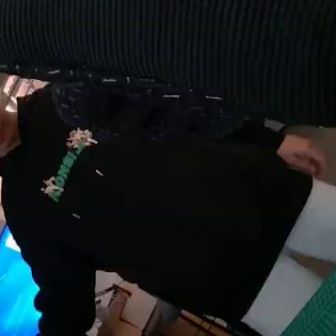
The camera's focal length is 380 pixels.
Give the depth of the surface at 56,308 relative to the camera.
(A) 75.2 cm (B) 52.2 cm
=> (A) 75.2 cm
Is the surface at 245,291 less than 50 cm from the camera?
(A) No (B) Yes
=> (A) No
how far away is the surface at 56,308 from the surface at 277,229
(A) 46.3 cm (B) 79.8 cm
=> (A) 46.3 cm
Compute the depth of the surface at 211,231 in camera coordinates.
(A) 147.4 cm (B) 318.2 cm (C) 68.3 cm
=> (C) 68.3 cm
depth from camera for the surface at 269,334
(A) 73.8 cm (B) 39.9 cm (C) 136.5 cm (D) 252.7 cm
=> (A) 73.8 cm
The surface at 123,258 is how far from the camera?
(A) 69.5 cm (B) 37.8 cm (C) 20.6 cm (D) 127.6 cm
=> (A) 69.5 cm
How far is the surface at 266,198 from me, looking through this camera?
(A) 71.9 cm (B) 39.8 cm
=> (A) 71.9 cm
